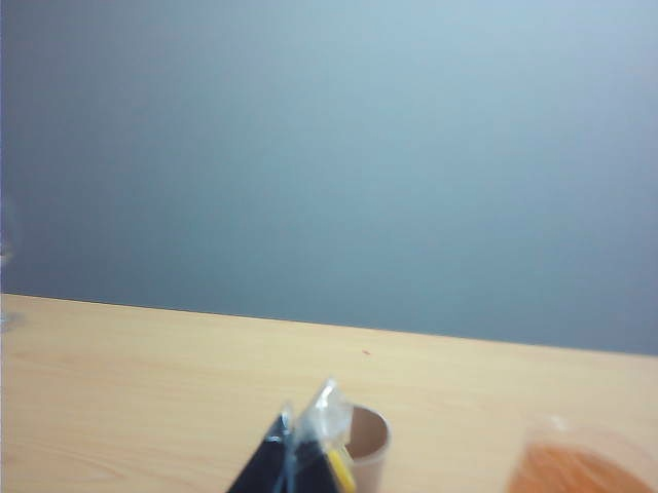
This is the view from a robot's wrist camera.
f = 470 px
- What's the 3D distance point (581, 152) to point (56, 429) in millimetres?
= 753
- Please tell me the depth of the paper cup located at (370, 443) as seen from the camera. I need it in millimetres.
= 419
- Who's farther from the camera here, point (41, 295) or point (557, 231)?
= point (41, 295)
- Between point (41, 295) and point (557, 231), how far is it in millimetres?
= 879
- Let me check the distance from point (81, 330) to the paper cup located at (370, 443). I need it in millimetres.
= 535
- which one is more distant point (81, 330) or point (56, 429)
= point (81, 330)
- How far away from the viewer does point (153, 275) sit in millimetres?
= 806
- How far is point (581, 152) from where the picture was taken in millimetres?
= 671
